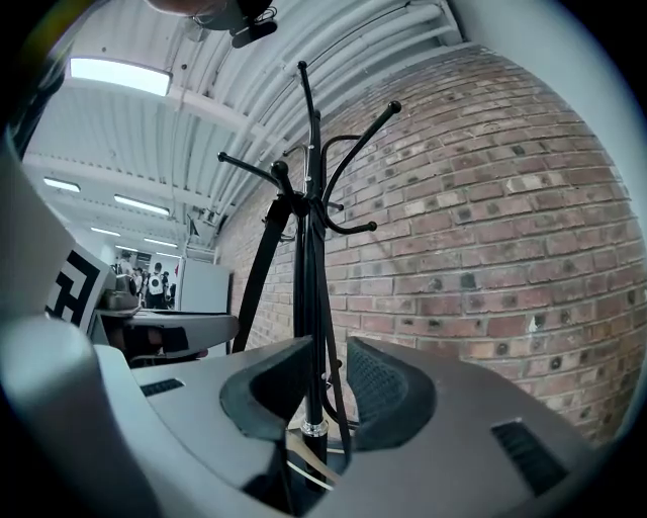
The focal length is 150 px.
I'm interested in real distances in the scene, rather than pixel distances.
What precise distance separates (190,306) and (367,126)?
204.3 centimetres

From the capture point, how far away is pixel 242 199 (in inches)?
83.56

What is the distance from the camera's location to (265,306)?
972 millimetres

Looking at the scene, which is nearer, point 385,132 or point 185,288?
point 385,132

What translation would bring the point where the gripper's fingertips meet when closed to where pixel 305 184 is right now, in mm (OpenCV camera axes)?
(-29, -195, 160)

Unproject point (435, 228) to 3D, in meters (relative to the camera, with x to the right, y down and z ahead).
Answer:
(0.318, -0.093, 0.379)

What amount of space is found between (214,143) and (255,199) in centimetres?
100.3

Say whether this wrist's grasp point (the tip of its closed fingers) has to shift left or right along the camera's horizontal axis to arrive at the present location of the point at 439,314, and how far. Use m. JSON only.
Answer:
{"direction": "right", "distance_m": 0.309}

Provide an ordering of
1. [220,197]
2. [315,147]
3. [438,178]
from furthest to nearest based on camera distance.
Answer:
[220,197] > [438,178] > [315,147]

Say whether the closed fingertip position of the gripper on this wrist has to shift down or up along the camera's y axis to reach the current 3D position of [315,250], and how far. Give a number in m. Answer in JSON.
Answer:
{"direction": "up", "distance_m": 0.068}

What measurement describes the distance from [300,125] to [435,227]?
137.1cm

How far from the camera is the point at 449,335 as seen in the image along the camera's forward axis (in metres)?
0.305

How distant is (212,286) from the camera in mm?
1435

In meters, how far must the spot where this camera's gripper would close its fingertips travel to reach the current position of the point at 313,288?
0.123

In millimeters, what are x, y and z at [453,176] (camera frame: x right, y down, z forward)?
(392, -256, 348)

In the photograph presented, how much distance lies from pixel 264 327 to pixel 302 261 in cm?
91.7

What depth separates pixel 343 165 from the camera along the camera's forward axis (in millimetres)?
233

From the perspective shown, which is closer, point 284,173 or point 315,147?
point 284,173

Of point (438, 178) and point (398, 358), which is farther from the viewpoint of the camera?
point (438, 178)

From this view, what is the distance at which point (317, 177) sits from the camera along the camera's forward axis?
28.5cm

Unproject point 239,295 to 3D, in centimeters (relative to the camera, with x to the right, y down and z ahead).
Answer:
(-86.5, 36.0, 139.2)

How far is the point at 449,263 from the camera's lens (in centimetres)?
34.1

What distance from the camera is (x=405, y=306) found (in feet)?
1.320

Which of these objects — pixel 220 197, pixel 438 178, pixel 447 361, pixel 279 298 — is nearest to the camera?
pixel 447 361

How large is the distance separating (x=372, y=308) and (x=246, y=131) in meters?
1.611

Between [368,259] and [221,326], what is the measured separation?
47.2cm

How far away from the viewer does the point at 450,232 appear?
34.8cm
